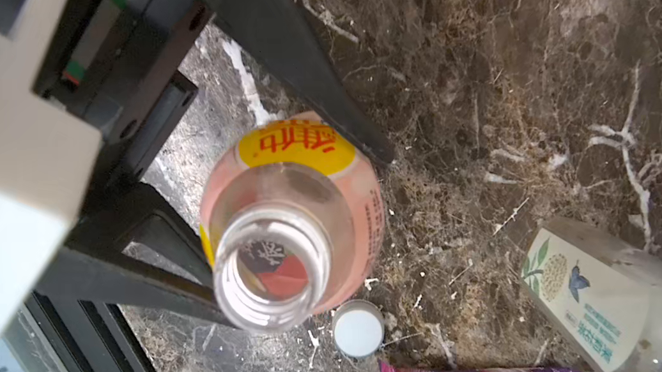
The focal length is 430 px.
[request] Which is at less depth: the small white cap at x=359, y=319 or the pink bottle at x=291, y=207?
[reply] the pink bottle
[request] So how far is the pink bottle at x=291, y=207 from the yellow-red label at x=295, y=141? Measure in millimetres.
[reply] 24mm
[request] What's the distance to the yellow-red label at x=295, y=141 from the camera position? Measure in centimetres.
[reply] 13.9cm
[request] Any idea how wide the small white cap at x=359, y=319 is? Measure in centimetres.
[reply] 3.9cm
